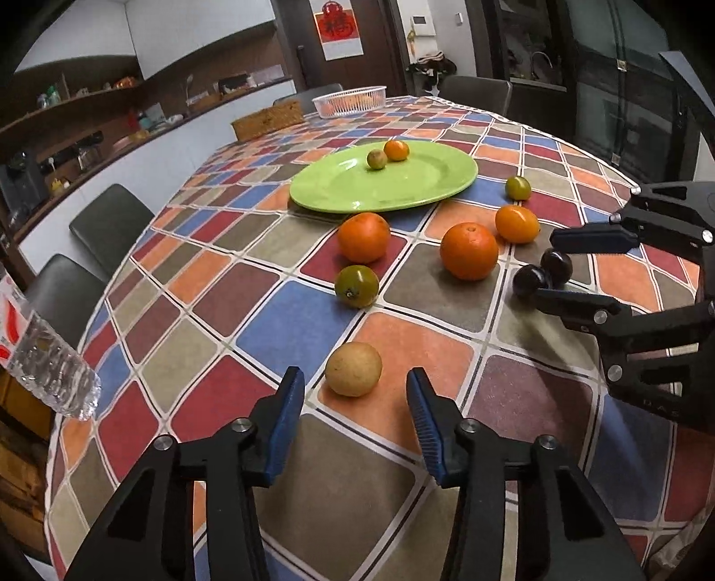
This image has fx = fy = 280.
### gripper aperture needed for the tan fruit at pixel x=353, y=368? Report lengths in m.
0.03 meters

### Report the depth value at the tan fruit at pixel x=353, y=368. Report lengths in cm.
13 centimeters

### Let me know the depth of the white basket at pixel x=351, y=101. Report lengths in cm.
71 centimeters

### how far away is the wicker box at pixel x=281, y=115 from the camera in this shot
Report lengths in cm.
77 centimeters

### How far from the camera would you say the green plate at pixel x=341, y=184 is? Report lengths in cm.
31 centimeters

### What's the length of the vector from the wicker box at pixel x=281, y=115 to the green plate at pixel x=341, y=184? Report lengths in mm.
734 millimeters

